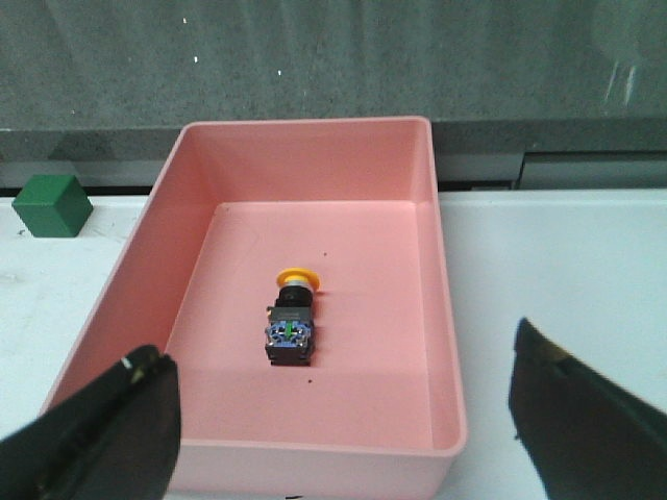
how far is the button away from the gripper tips
Roughly is fine. -> That's about 12 inches.
